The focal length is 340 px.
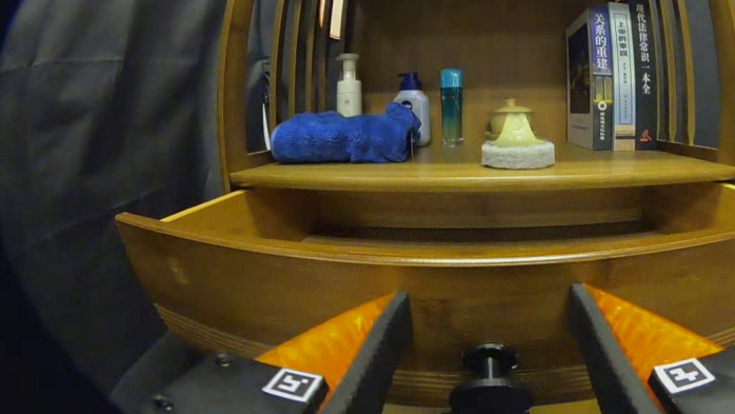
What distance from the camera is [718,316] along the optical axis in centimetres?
11.6

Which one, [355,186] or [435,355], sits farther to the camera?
[355,186]

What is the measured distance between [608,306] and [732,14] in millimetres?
364

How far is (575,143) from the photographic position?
1.586 ft

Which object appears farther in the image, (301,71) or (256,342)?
(301,71)

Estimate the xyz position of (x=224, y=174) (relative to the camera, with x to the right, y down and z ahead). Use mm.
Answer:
(-164, -34, 365)

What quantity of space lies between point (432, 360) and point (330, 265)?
0.080 metres

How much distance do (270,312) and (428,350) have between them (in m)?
0.095

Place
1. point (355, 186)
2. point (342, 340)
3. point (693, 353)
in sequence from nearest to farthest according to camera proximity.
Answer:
point (693, 353)
point (342, 340)
point (355, 186)

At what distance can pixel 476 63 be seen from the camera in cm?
56.1

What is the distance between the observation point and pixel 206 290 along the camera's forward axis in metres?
0.214

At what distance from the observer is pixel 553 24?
0.485 meters

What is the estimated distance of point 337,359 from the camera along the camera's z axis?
10.8 centimetres

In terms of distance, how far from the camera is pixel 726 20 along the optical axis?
146mm

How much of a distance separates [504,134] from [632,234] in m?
0.250

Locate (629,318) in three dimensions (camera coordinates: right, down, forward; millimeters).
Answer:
(91, 54, 96)

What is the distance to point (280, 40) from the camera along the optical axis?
408mm

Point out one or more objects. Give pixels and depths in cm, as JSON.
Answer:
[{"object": "drawer", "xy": [477, 273], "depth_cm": 14.6}]
